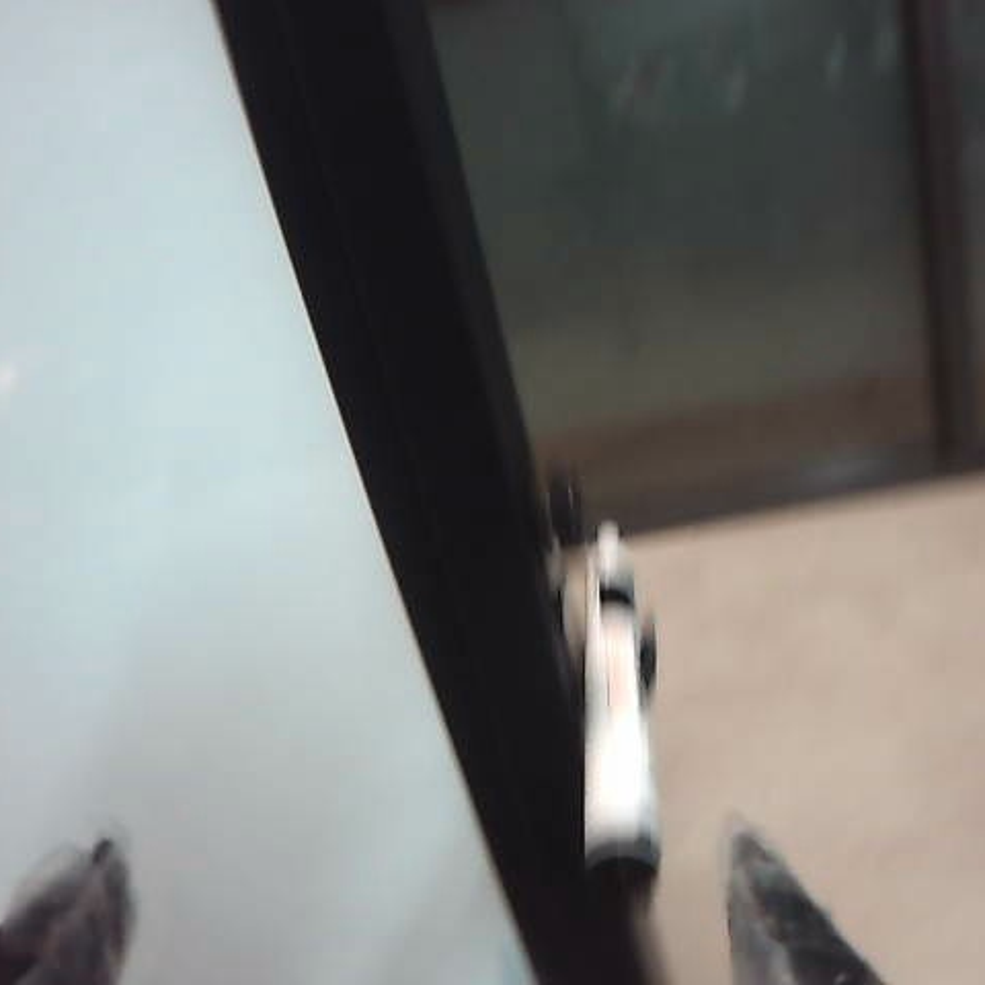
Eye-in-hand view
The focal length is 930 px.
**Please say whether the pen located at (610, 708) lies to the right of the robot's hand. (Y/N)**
Y

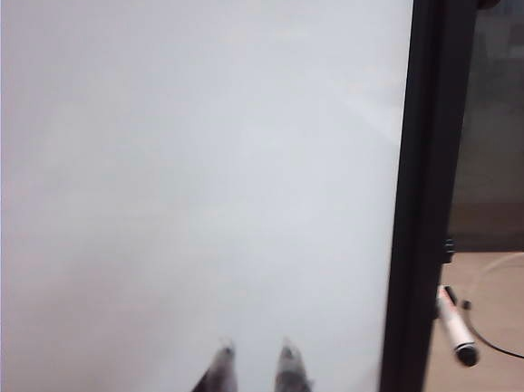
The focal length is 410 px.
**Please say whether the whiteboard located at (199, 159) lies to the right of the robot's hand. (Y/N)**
N

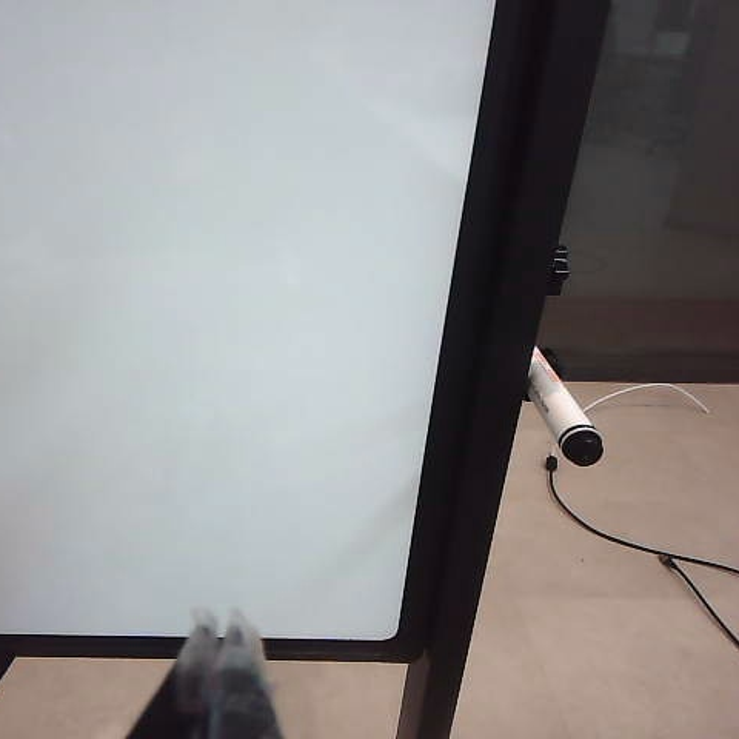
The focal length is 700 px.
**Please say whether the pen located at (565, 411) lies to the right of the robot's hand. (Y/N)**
Y

